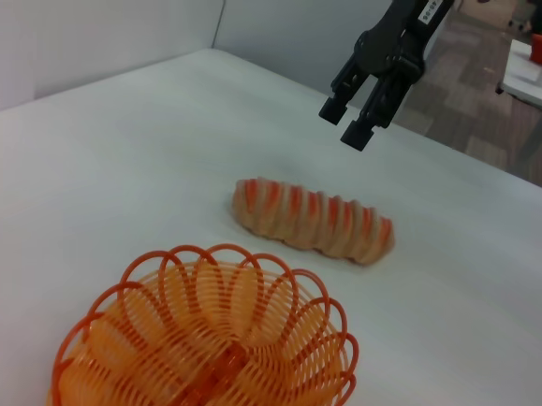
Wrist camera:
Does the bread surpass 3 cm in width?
yes
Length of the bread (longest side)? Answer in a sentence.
The span of the bread along its longest direction is 13.7 cm.
